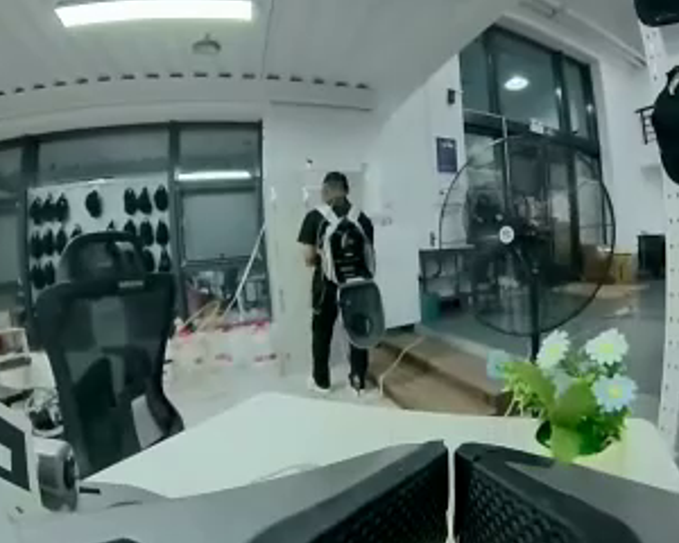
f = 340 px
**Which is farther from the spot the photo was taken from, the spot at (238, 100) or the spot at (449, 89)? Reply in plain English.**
In this photo, of the spot at (238, 100) and the spot at (449, 89), the more distant one is the spot at (449, 89).

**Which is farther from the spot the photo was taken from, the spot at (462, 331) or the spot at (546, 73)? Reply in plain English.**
In this photo, of the spot at (462, 331) and the spot at (546, 73), the more distant one is the spot at (546, 73).

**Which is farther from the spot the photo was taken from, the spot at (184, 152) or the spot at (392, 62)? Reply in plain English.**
In this photo, of the spot at (184, 152) and the spot at (392, 62), the more distant one is the spot at (184, 152).

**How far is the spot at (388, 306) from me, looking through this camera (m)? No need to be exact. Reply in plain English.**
The spot at (388, 306) sits 3.3 m from the camera.

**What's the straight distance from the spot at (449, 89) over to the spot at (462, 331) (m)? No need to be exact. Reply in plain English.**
The vector from the spot at (449, 89) to the spot at (462, 331) has a length of 3.1 m.

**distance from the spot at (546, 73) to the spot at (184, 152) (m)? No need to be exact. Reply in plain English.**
The segment joining the spot at (546, 73) and the spot at (184, 152) has a length of 5.6 m.

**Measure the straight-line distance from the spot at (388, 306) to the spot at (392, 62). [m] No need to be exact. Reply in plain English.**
The direct distance between the spot at (388, 306) and the spot at (392, 62) works out to 2.4 m.

